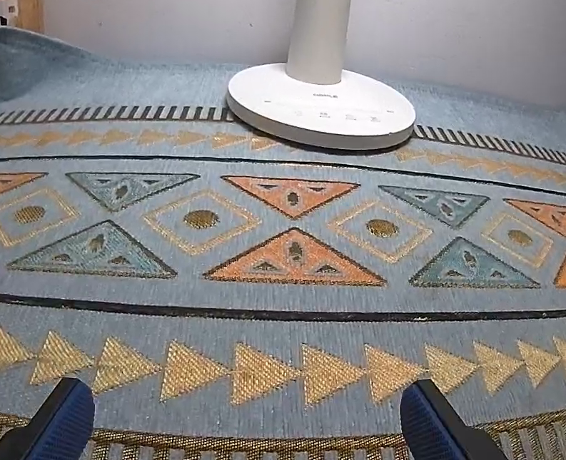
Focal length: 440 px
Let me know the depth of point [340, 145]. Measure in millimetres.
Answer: About 298 mm.
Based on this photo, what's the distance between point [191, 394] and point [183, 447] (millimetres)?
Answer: Roughly 22 mm.
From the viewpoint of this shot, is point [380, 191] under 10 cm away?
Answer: no
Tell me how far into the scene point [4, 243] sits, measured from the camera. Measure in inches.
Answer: Close to 7.7 in.
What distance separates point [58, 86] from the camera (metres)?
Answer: Point [58, 86] sits about 0.356 m away.
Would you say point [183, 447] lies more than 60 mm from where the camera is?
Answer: yes
